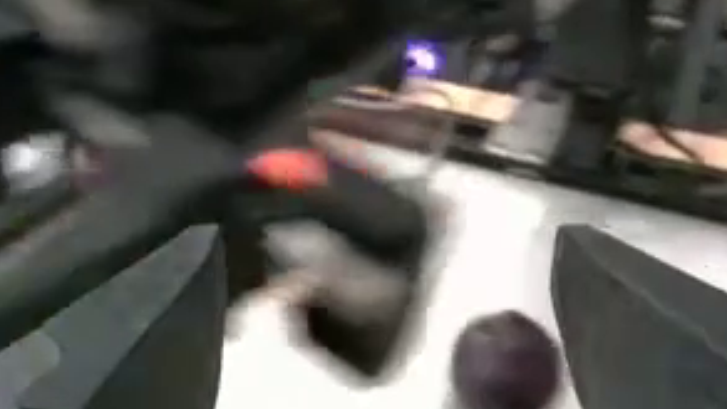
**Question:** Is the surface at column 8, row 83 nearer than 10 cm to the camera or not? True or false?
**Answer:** False.

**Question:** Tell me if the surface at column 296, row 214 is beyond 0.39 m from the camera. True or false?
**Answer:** False.

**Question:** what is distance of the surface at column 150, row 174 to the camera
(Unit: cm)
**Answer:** 17.9 cm.

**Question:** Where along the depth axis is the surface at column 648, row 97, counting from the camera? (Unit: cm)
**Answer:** 66.3 cm.

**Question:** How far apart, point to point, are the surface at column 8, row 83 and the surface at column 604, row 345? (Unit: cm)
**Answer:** 16.7 cm.

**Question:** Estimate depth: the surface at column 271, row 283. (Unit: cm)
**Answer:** 19.3 cm.

